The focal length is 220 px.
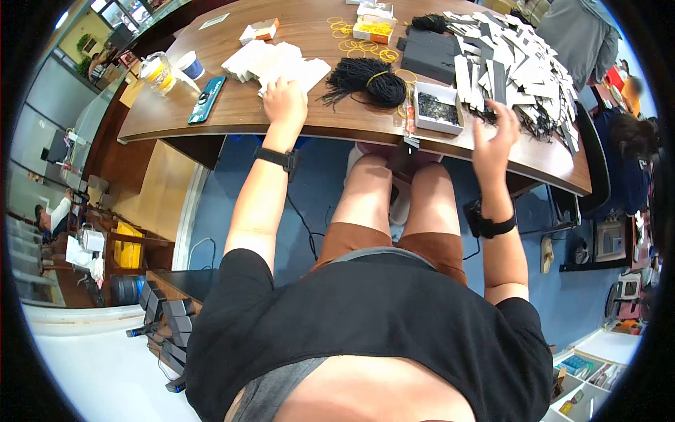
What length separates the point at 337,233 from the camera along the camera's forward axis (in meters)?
0.52

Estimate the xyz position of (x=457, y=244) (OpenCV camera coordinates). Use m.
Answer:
(0.293, 0.099, 0.467)

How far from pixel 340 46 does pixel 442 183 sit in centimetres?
44.7

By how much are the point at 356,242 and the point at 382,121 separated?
0.894 feet

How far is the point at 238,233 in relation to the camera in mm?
319

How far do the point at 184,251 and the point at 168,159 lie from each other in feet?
2.50

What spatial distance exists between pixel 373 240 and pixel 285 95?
14.29 inches

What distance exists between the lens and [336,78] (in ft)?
1.37

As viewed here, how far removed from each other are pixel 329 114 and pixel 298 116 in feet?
0.24

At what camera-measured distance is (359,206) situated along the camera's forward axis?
0.51 m

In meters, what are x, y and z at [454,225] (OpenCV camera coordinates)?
(0.289, 0.053, 0.479)

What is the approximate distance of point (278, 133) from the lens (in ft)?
1.18

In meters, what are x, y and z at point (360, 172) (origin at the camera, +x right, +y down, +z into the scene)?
(0.058, -0.078, 0.532)

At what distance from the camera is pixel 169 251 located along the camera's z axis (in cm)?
114.3

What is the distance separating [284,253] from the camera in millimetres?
1127

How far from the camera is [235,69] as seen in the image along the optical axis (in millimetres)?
444

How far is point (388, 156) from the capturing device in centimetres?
52.7

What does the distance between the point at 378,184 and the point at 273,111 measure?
295 mm
